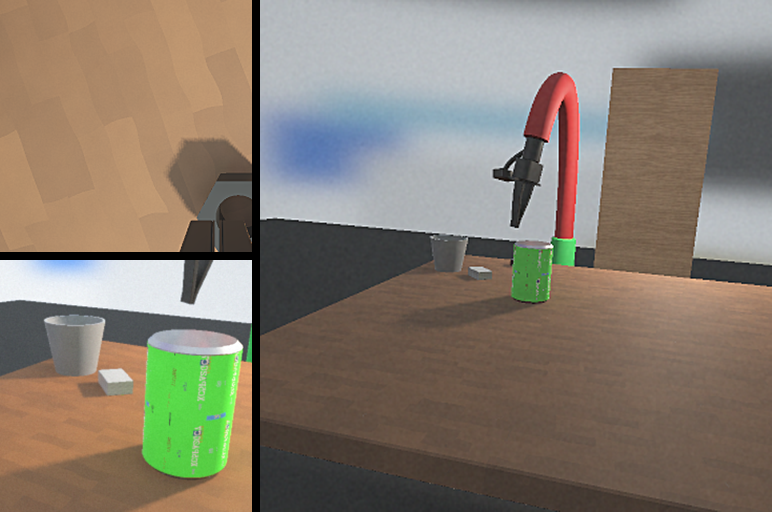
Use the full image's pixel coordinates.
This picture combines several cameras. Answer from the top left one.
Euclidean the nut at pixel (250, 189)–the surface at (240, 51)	0.061 m
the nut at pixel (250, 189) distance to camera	0.199 m
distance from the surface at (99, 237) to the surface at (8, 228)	0.048 m
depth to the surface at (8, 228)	0.256 m
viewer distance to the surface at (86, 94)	0.234 m
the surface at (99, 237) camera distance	0.242 m
